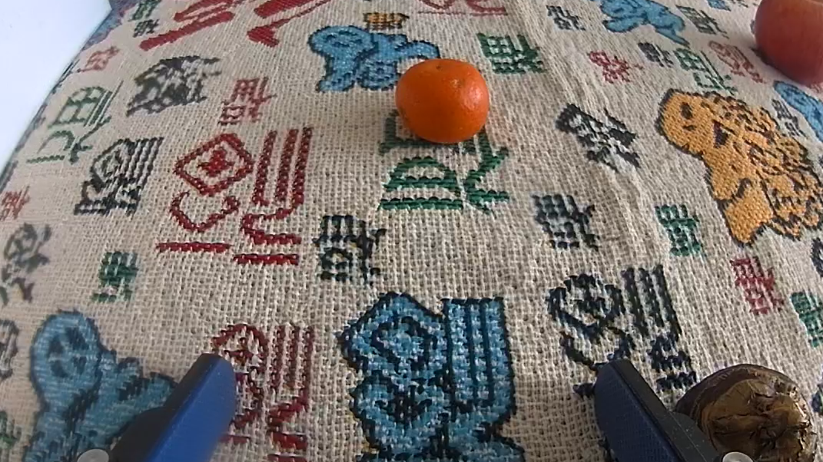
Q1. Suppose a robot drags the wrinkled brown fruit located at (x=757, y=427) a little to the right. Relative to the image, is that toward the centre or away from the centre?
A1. away from the centre

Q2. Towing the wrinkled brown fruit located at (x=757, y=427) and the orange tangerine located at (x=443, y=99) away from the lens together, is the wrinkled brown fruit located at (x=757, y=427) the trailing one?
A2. yes

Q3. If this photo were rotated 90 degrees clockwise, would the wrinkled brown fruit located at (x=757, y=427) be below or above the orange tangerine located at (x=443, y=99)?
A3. below

